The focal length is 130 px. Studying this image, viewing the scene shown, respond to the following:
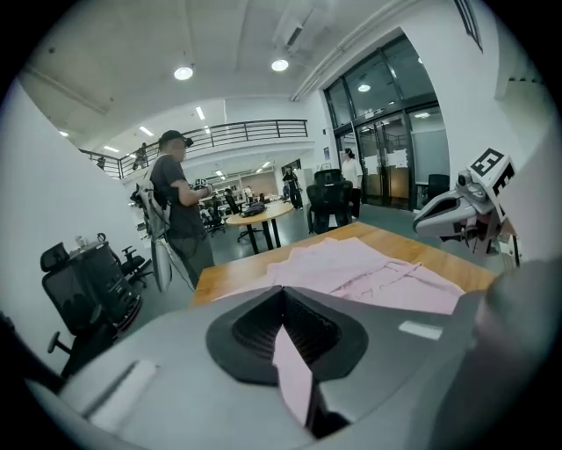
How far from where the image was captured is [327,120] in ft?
13.430

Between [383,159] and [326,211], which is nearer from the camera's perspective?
[326,211]

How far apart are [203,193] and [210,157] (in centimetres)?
431.7

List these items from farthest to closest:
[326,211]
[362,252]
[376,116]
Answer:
[376,116]
[326,211]
[362,252]

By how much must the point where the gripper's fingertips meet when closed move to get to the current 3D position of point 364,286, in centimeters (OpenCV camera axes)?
(26.1, 14.7, 24.3)

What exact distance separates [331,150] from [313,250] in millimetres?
4995

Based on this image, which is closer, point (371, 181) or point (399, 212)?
point (399, 212)

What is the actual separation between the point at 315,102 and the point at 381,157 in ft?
11.286

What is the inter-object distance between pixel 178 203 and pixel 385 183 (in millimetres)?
4535

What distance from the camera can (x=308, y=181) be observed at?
594.1 centimetres

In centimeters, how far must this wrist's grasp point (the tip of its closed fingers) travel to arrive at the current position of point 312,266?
44.1

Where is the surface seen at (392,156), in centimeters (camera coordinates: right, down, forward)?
(301.7, -177.1, 267.0)

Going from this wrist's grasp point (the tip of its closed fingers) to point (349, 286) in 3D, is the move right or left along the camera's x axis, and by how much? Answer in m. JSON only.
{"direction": "right", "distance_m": 0.214}

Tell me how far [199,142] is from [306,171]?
15.158 ft

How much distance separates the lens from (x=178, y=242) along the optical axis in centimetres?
80.5

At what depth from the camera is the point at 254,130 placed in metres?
4.534

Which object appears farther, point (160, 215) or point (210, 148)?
point (210, 148)

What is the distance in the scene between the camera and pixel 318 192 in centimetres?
145.6

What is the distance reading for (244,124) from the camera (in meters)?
4.327

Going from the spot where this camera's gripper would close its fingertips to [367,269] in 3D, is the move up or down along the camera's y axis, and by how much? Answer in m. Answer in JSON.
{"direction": "down", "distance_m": 0.118}

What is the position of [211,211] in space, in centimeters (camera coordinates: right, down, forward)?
(-213.2, -34.9, 388.0)

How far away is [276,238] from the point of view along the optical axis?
7.403 feet

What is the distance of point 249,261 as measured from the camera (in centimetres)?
64.7

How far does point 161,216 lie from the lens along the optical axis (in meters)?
0.701

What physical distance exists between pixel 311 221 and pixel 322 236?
3.611 feet

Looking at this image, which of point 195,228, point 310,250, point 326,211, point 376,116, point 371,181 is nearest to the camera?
point 310,250

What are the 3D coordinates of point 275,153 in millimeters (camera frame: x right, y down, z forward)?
(-173, -2885, 5167)
